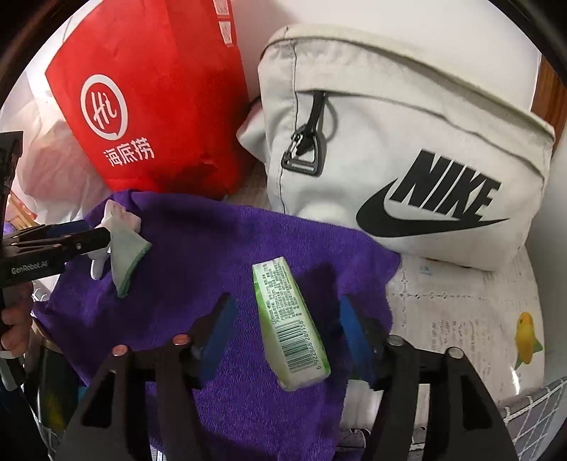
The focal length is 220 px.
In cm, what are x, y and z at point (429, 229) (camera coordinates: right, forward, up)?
(10.8, 14.2, 0.9)

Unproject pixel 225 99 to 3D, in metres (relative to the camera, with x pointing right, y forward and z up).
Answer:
(-0.062, 0.176, 0.140)

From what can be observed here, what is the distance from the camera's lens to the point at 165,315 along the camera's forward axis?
0.549 feet

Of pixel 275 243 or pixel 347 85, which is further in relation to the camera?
pixel 275 243

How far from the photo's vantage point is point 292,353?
97mm

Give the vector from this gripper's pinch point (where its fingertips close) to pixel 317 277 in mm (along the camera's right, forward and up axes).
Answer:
(22, 37, 9)

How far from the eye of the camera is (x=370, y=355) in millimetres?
70

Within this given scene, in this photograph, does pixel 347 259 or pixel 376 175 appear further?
pixel 347 259

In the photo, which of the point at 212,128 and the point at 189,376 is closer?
the point at 189,376

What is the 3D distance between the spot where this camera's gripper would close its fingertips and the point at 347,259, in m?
0.057

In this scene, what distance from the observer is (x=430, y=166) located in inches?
4.65

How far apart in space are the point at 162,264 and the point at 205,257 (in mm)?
51

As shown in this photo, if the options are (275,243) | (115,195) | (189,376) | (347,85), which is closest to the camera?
(189,376)

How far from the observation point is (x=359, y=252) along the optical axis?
0.155 m

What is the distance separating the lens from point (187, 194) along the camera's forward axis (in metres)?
0.207

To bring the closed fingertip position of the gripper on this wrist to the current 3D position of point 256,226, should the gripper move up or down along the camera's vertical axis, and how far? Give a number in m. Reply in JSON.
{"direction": "up", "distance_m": 0.049}

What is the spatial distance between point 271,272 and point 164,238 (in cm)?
15.7

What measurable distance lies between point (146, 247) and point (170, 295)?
2.24 inches

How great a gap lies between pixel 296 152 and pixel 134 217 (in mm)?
190

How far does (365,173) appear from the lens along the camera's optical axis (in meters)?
0.137

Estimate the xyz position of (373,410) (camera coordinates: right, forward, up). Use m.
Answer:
(0.063, 0.116, -0.124)

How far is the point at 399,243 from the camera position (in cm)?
16.0

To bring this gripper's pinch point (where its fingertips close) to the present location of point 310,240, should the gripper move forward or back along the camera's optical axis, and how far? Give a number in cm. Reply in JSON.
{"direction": "forward", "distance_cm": 4.0}

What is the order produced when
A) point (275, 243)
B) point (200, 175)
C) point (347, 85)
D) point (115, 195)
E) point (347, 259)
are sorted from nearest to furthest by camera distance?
1. point (347, 85)
2. point (347, 259)
3. point (275, 243)
4. point (200, 175)
5. point (115, 195)

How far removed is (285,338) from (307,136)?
0.133 m

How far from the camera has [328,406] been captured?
100 mm

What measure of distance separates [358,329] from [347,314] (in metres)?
0.017
